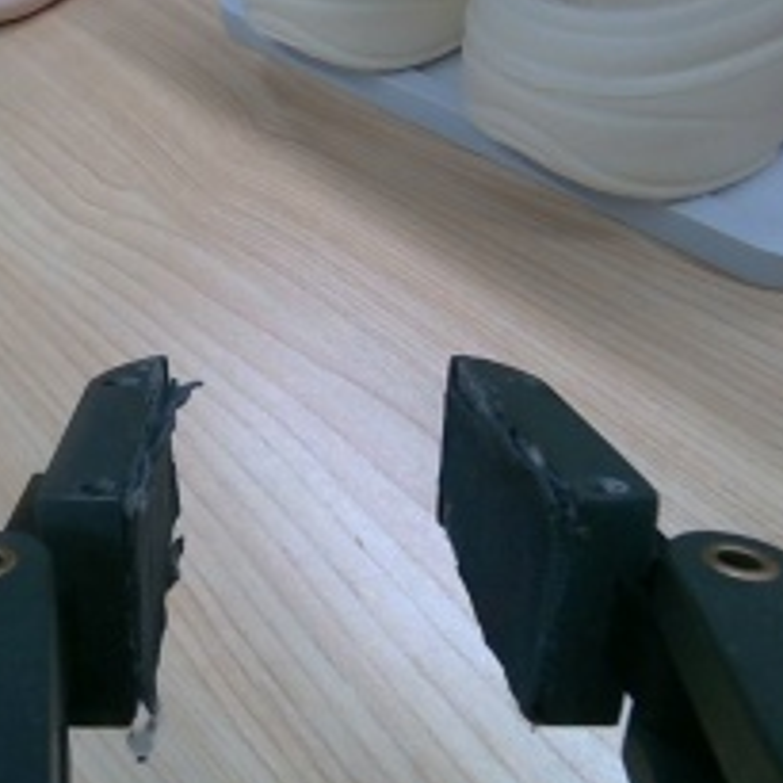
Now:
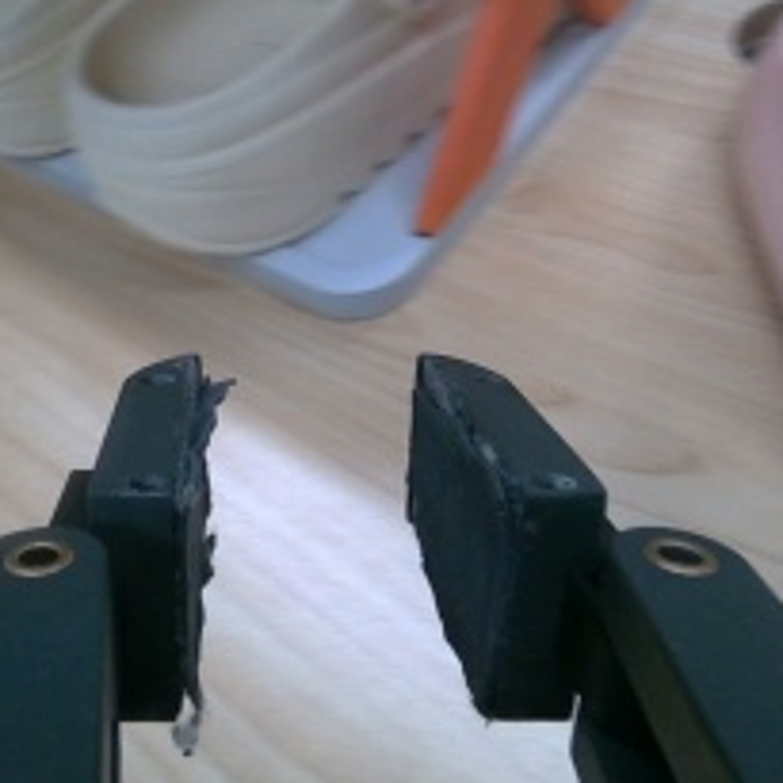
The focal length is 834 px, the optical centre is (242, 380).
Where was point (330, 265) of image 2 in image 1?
[764, 223]
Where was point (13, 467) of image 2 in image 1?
[363, 414]
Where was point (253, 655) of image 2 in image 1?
hidden
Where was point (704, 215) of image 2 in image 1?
out of view
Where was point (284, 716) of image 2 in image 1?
hidden
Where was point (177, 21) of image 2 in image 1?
out of view
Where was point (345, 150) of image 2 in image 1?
out of view
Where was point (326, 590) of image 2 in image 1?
out of view
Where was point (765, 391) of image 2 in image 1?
out of view
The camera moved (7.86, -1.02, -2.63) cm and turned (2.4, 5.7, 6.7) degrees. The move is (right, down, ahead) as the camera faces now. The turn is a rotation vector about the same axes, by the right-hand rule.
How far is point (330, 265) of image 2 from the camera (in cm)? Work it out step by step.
In image 1: (764, 223)
Lens distortion: small
With the camera's turn undone = (764, 223) rotated by (-2.4, -5.7, -6.7) degrees = (633, 215)
Shift in x = 633 − 330 = 303 px
Pixels from centre = 633 − 242 = 391 px
Depth = (focal length × move right − pixels from centre × move ahead) ÷ shift = (834 × 7.86 − 391 × (-2.63)) ÷ 303 = (6555.24 − (-1028.33)) ÷ 303 = 7583.57 ÷ 303 = 25.0 cm
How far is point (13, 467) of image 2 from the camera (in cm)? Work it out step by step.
In image 1: (363, 414)
Lens distortion: small
With the camera's turn undone = (363, 414) rotated by (-2.4, -5.7, -6.7) degrees = (285, 439)
Shift in x = 285 − 13 = 272 px
Pixels from centre = 285 − 242 = 43 px
Depth = (focal length × move right − pixels from centre × move ahead) ÷ shift = (834 × 7.86 − 43 × (-2.63)) ÷ 272 = (6555.24 − (-113.09)) ÷ 272 = 6668.33 ÷ 272 = 24.5 cm
